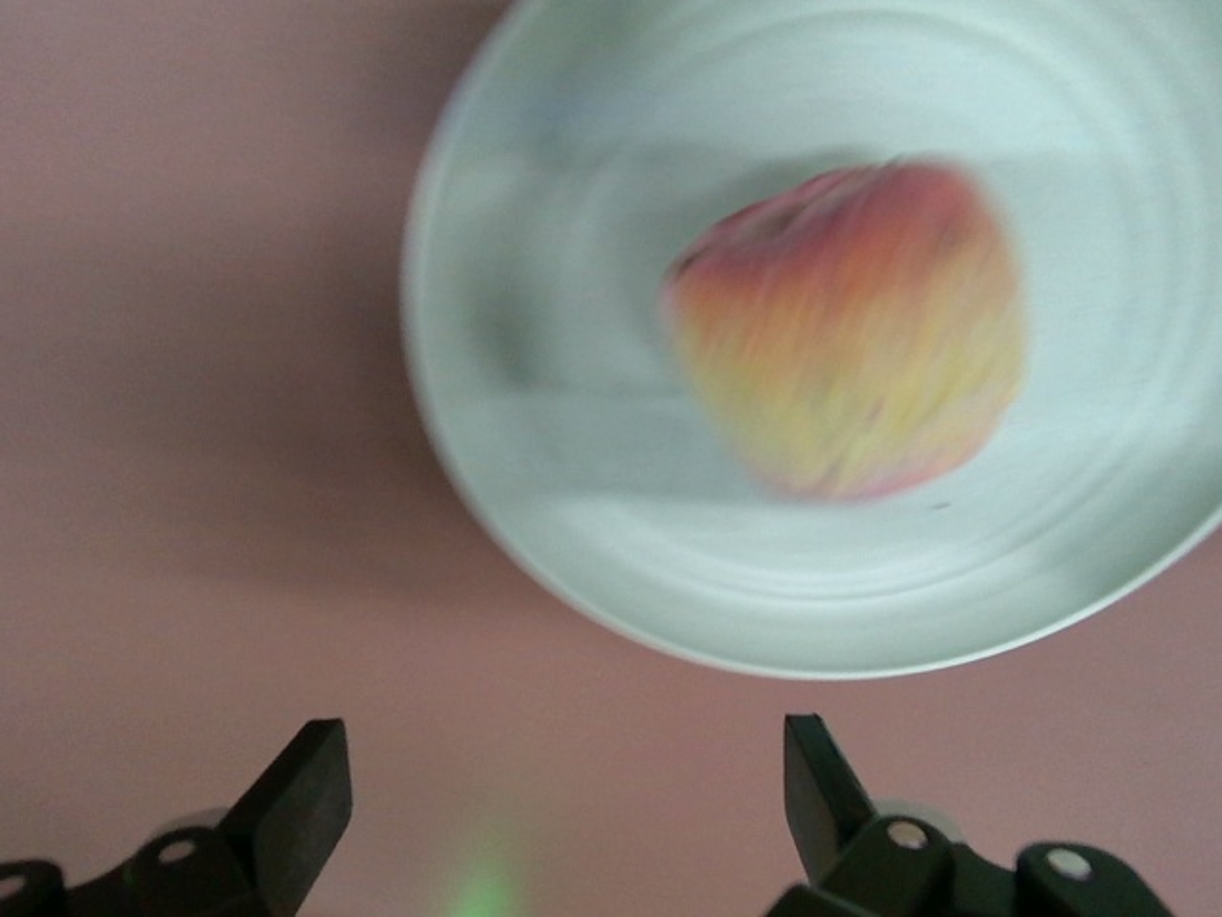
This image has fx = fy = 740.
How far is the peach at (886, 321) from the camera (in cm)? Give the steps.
Real size ≈ 7.5 cm
Endpoints: (701, 402), (1016, 266)
Size in the image = sqrt((1016 - 701)^2 + (402 - 266)^2) = 343 px
Depth = focal length * real size / size in the image = 740 * 7.5 / 343 = 16.2 cm
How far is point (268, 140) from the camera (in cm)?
20.4
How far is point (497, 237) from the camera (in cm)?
20.1
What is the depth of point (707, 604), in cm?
25.7
